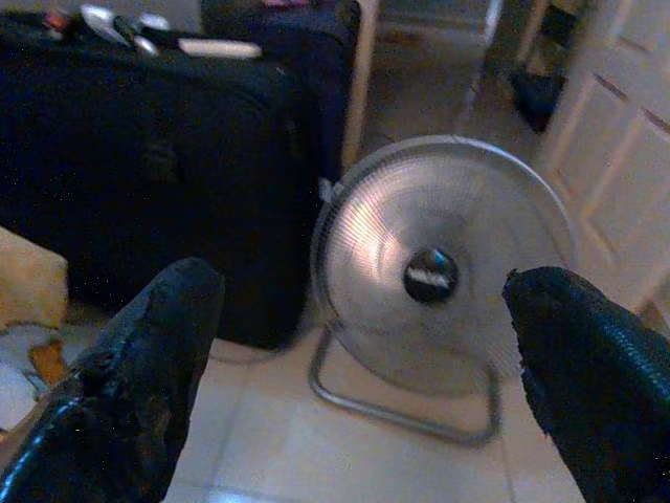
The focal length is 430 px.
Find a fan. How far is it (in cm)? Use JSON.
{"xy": [434, 272], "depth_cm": 69.2}
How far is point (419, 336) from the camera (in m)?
0.750
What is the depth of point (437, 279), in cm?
69.0
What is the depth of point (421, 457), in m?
0.804
